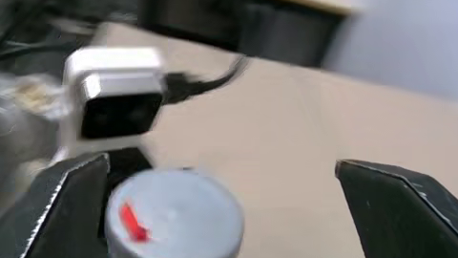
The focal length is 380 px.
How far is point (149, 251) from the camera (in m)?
0.120
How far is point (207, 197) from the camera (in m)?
0.139
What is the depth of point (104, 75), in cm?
17.7
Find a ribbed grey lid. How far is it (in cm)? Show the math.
Pixel: (193, 219)
Opposite edges: (106, 225), (242, 225)
Size in pixels = 242 - 106 = 136 px
Physical size ≈ 4.7 cm
Depth = focal length * physical size / size in pixels = 380 * 4.7 / 136 = 13.1 cm
